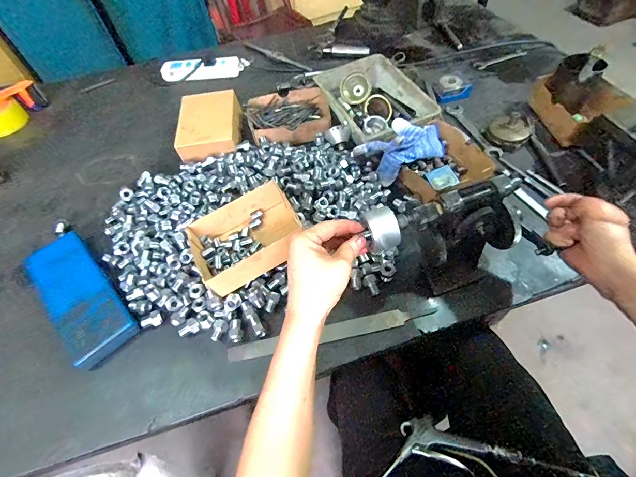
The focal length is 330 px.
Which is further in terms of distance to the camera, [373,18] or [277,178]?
[373,18]

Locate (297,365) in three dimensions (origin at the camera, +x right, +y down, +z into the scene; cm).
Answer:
(-1.9, 11.6, 30.1)

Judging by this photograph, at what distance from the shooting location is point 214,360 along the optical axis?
0.468 metres

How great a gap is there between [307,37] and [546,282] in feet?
2.917

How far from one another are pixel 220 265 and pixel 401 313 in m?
0.275

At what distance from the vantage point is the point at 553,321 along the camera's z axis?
3.336 feet

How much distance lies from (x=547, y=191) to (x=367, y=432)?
1.707 ft

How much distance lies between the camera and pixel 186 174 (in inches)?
25.68

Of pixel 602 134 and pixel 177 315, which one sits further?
pixel 602 134

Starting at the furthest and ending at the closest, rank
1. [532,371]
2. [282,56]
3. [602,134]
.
1. [532,371]
2. [282,56]
3. [602,134]

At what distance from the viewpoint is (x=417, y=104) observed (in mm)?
692

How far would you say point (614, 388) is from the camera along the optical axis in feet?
3.041

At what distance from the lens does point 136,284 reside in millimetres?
520

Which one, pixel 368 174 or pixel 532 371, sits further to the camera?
pixel 532 371

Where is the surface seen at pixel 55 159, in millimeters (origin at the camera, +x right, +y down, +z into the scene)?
(-648, -196, 812)

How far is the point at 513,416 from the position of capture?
0.507 m

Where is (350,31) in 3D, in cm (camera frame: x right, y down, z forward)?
(10.0, -64.2, 102.4)

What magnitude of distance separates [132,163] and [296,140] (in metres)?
0.385

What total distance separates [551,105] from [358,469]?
0.759 metres

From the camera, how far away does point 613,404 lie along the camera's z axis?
93.0 cm

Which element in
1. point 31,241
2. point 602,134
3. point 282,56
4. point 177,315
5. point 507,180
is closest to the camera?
point 507,180

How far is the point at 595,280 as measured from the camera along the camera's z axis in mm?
383

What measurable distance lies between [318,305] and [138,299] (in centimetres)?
33.4
